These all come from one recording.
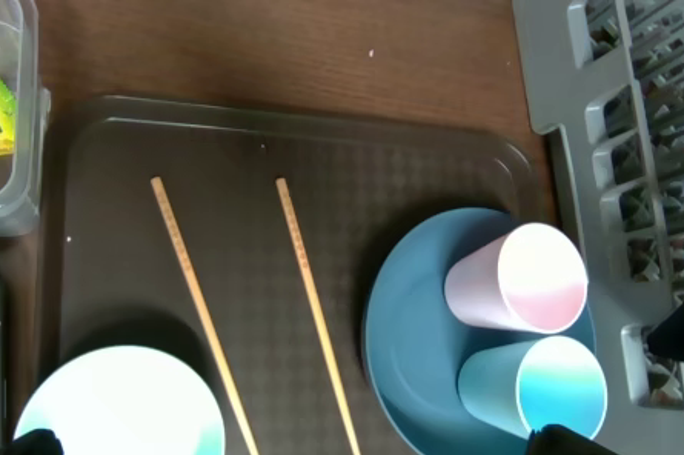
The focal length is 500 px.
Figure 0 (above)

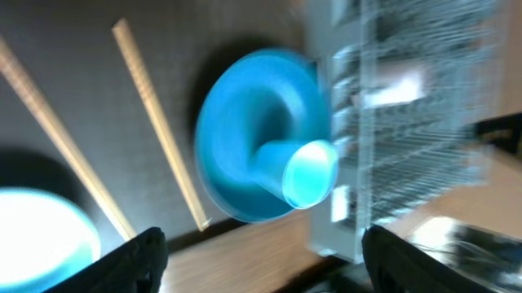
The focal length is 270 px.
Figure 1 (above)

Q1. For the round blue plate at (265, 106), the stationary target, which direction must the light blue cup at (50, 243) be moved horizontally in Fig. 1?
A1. right

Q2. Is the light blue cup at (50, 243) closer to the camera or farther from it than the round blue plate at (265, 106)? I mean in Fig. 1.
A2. closer

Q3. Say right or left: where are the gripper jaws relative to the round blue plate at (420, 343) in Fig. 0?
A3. left

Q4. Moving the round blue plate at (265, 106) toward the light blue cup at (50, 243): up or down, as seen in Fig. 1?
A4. down

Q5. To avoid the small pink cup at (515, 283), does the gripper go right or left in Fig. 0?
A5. left

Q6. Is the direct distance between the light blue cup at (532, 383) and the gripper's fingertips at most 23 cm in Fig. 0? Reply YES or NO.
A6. NO

